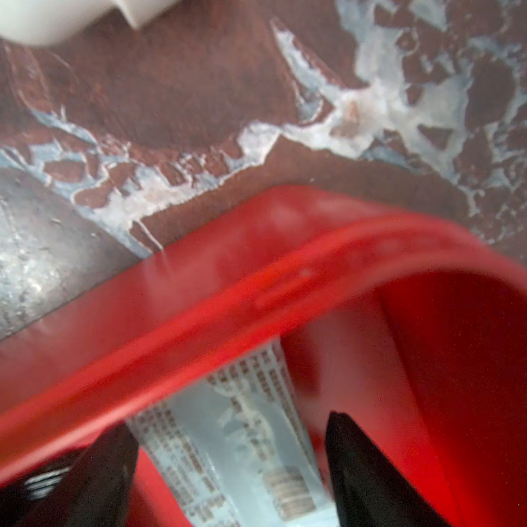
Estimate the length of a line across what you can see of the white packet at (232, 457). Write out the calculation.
True size ≈ 4.6 cm
Endpoints: (164, 480), (307, 432)
Size in pixels = √((307 - 164)² + (480 - 432)²) = 151 px
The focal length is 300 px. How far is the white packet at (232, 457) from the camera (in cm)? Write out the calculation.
Depth = focal length × true size / size in pixels = 300 × 4.6 / 151 = 9.1 cm
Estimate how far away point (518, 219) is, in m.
0.095
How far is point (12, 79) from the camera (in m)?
0.074
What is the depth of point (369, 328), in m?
0.099
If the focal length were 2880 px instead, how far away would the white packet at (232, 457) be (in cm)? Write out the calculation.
Depth = focal length × true size / size in pixels = 2880 × 4.6 / 151 = 87.7 cm
